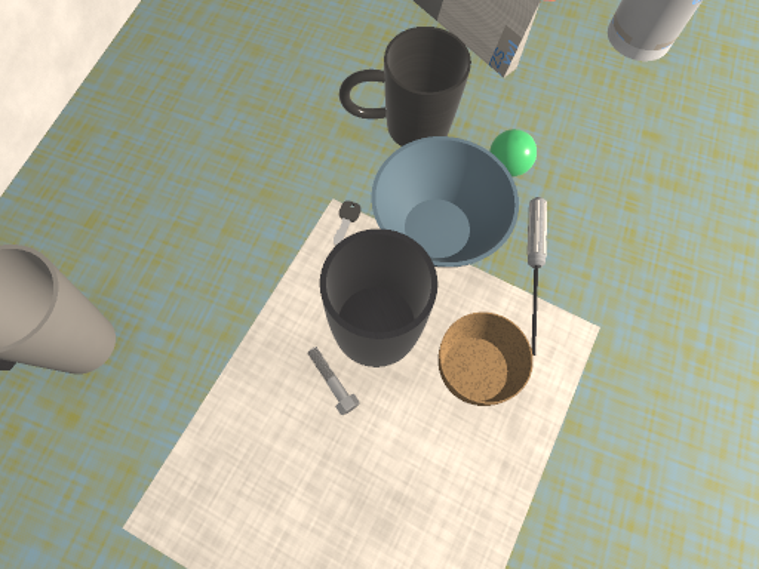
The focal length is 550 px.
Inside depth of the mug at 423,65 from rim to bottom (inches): 3.3 inches
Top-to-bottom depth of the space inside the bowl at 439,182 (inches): 2.1 inches
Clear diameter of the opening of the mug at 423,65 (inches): 2.7 inches
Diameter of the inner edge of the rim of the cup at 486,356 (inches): 2.7 inches
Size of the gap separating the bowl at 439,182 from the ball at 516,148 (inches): 1.0 inches
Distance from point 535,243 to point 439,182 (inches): 4.0 inches
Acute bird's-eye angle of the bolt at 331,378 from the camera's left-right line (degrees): 56 deg
